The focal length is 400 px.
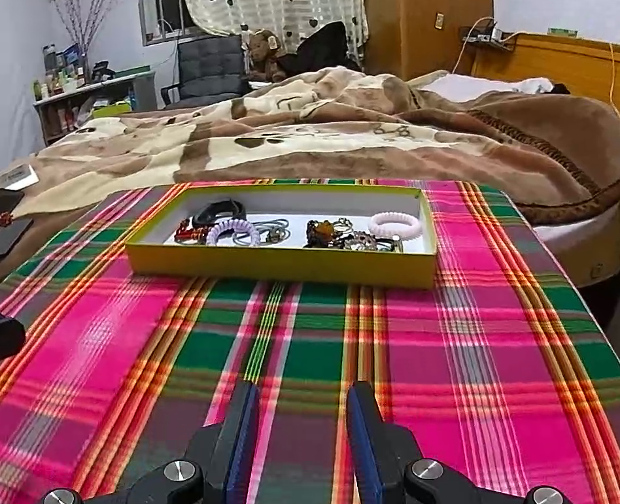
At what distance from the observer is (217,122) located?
118.5 cm

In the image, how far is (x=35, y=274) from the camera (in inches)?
14.97

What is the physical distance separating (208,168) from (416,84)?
142.1cm

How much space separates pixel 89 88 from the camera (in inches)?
84.51

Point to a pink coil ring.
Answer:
(396,225)

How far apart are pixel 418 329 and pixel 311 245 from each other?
140mm

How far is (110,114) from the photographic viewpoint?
2157mm

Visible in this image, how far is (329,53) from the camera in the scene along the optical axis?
249.0cm

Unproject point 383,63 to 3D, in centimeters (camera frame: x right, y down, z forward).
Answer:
(44.9, -116.3, 224.5)

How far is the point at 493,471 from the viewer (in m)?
0.17

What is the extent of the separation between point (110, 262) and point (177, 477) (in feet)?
1.23

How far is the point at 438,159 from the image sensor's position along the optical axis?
837mm

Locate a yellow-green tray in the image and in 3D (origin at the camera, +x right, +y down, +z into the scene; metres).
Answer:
(283,268), at (-0.022, 0.014, 0.336)

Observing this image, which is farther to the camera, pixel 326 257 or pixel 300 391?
pixel 326 257

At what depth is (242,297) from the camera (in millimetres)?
325

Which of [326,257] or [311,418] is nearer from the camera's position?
[311,418]

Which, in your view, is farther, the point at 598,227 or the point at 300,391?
the point at 598,227

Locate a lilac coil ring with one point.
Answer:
[229,227]

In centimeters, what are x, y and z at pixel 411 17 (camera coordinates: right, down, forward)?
(53.8, -125.3, 182.9)

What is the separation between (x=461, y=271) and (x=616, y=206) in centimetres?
63.1
